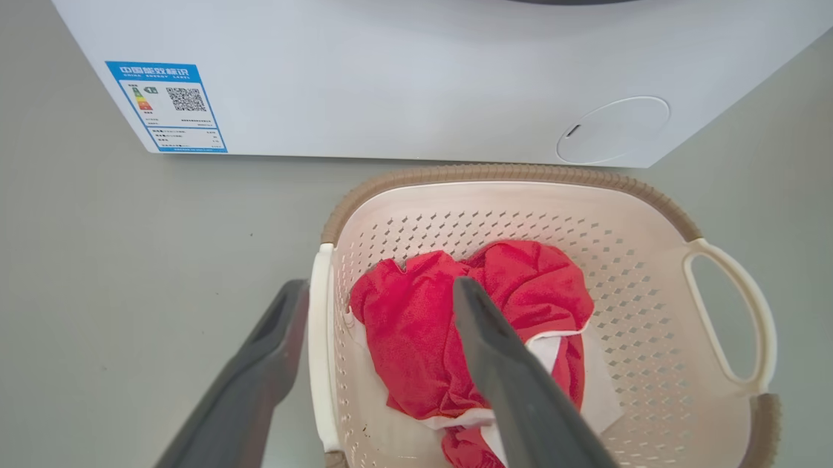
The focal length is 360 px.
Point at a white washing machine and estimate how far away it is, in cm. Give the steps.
Pixel: (390, 76)
Endpoints: (96, 73), (773, 73)
Size in pixels = 773 - 96 = 677 px
True size ≈ 56.9 cm
Depth = focal length × true size / size in pixels = 360 × 56.9 / 677 = 30.3 cm
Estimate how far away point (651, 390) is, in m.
0.301
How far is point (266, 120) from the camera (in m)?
0.342
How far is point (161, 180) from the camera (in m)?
0.391
